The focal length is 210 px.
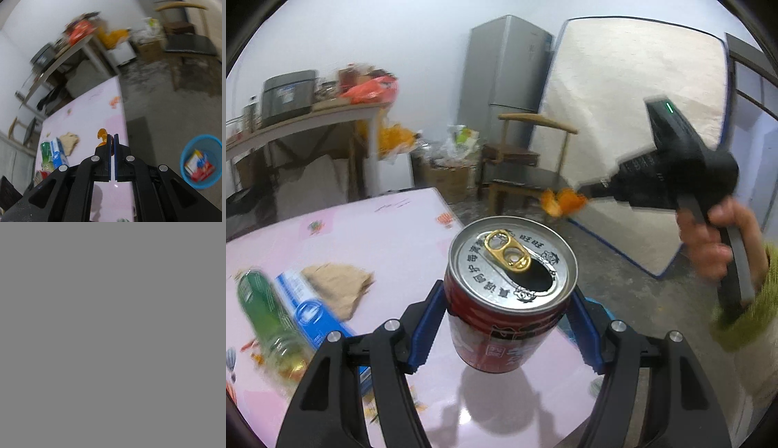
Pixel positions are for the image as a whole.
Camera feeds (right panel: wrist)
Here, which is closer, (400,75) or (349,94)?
(349,94)

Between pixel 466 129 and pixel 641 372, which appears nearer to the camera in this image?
pixel 641 372

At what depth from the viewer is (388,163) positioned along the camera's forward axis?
54.38 inches

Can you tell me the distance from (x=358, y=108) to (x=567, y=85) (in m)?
1.52

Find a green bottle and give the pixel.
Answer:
[263,313]

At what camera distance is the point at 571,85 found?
133.2cm

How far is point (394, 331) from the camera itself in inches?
2.73

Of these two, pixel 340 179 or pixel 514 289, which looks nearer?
pixel 514 289

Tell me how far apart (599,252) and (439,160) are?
127.6 cm

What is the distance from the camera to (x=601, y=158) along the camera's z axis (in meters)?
1.32

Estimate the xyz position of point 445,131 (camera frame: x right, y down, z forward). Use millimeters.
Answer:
(-594, -1049, 2002)

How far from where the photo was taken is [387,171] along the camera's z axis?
4.544 feet

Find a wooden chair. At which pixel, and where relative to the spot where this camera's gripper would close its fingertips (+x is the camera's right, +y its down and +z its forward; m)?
(525, 169), offset (0.122, -0.367, 0.973)

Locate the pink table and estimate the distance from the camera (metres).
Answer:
(391, 235), 0.350 metres

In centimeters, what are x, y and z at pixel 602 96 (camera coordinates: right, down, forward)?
(72.0, -97.5, 117.5)

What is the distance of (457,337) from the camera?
109mm

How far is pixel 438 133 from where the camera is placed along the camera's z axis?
1965 millimetres

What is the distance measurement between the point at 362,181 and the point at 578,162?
1.61 meters

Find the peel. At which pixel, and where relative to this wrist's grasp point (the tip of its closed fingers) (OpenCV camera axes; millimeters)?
[560, 204], offset (66, -66, 101)

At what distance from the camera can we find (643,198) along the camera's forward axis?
0.19 metres

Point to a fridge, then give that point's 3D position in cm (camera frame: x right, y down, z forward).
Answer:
(502, 76), at (-0.2, -125.5, 137.5)

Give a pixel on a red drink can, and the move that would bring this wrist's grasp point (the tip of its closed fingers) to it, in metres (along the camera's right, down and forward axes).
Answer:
(508, 303), offset (0.002, -0.006, -0.050)

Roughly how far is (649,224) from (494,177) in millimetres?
1008
